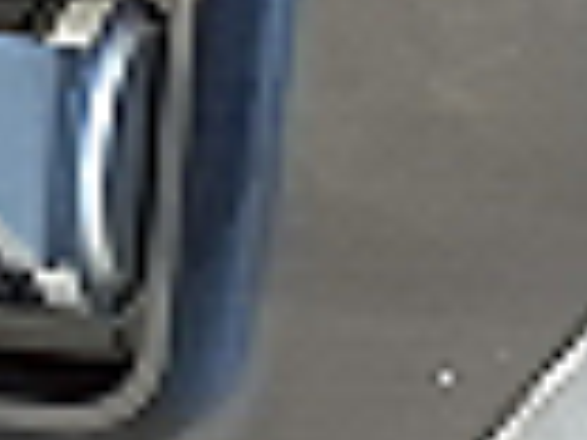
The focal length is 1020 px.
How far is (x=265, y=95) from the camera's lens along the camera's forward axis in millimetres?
393

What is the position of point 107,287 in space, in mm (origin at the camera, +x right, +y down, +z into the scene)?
(-67, 24, 359)

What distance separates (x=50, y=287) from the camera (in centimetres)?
34.8

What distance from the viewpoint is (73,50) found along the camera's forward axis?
13.45 inches

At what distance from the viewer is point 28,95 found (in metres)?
0.326

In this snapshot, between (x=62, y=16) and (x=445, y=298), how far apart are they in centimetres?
17.2

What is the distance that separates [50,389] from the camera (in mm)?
403

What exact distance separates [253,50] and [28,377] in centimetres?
16.5

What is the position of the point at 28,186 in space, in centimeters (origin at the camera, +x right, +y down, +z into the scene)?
(-8.7, -1.1, 32.8)

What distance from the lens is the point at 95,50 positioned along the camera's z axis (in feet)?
1.130

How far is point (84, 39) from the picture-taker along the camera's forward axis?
1.130ft

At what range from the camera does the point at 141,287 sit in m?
0.386

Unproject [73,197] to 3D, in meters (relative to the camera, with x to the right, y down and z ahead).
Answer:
(-0.075, -0.008, 0.341)

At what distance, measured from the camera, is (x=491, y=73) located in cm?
38.9

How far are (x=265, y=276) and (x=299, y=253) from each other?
1.6 cm
